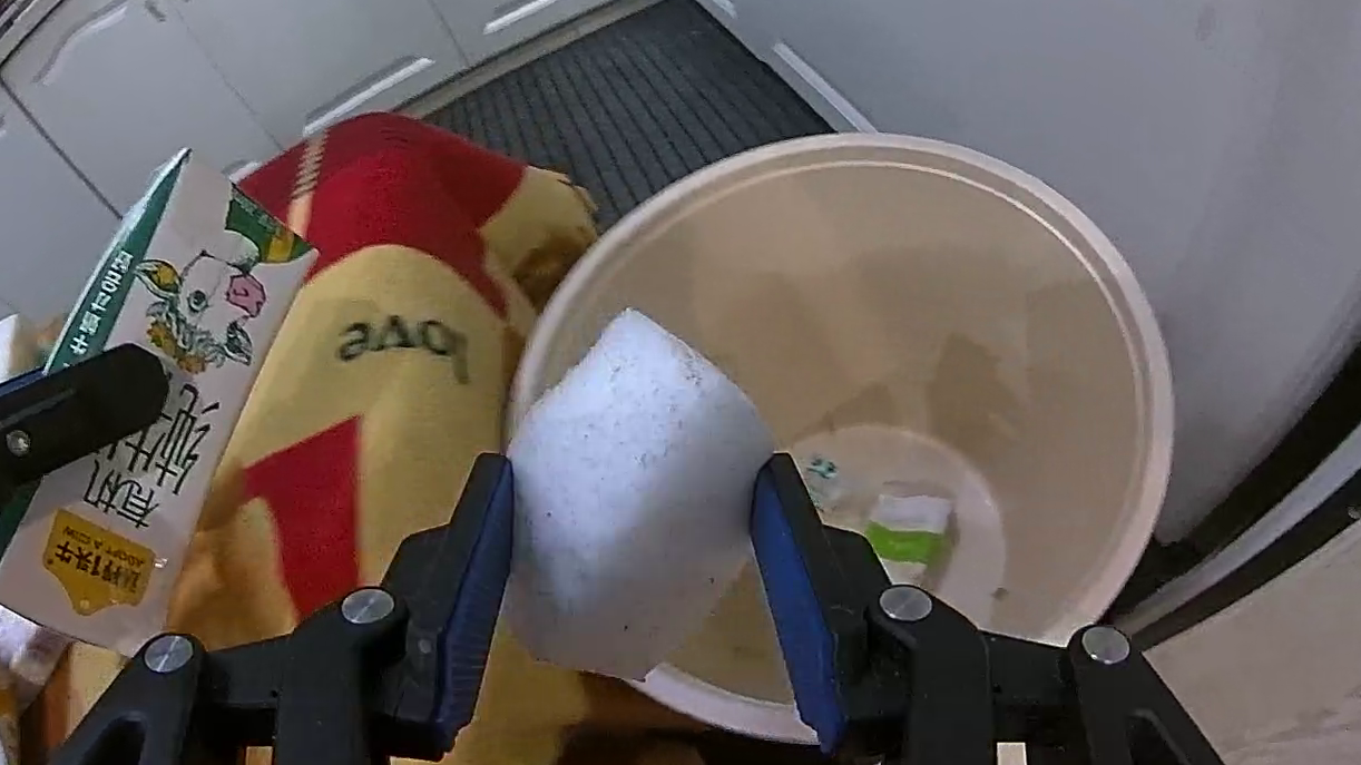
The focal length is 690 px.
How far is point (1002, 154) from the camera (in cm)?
50.2
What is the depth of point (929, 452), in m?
0.438
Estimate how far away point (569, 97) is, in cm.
126.9
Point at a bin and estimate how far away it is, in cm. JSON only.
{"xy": [1139, 336], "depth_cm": 20.3}
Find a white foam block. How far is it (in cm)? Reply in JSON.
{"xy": [633, 481], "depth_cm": 10.0}
